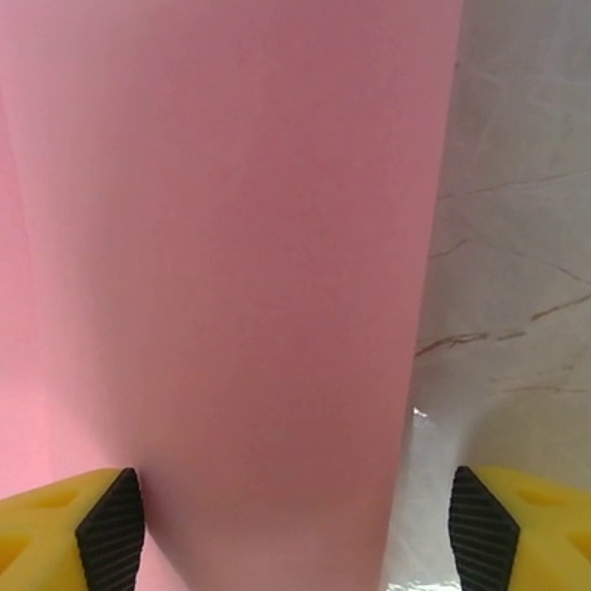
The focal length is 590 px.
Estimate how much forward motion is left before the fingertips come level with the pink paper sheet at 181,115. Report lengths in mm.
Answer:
approx. 20 mm
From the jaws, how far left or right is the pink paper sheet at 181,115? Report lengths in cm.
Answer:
1.7 cm to the left
